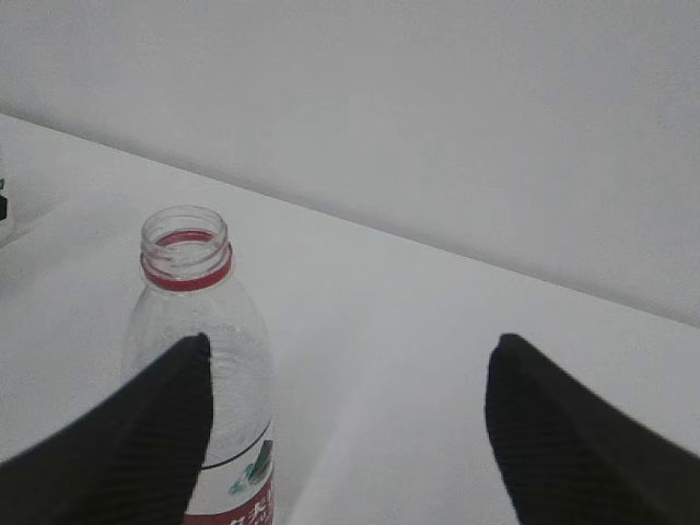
Of pixel (152, 470) and pixel (23, 350), is the latter farther from the camera?
yes
Identify whichever of pixel (362, 351) and pixel (501, 282) lies farther from the camera.
pixel (501, 282)
I want to know how far pixel (651, 183) is from the camera. Measure in cm.
45.2
I want to know how far pixel (123, 203) is from the camera. Measure in cm.
58.3
Estimate depth: pixel (116, 221). Measure in cm.
55.7
